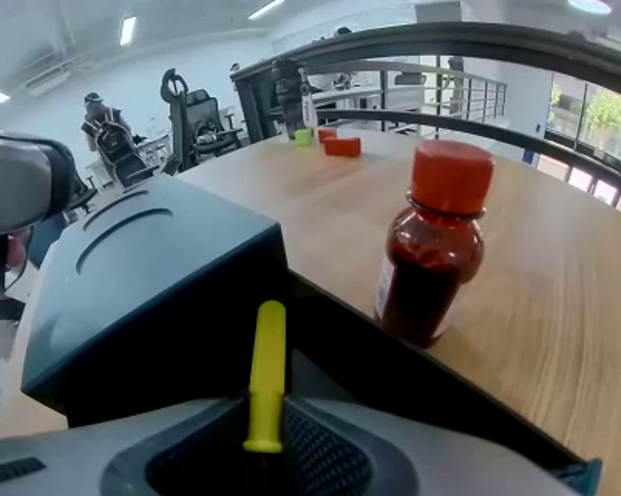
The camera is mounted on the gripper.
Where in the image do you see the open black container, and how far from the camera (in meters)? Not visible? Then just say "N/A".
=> 434,390, 0.09 metres
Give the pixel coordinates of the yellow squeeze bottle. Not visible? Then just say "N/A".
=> N/A
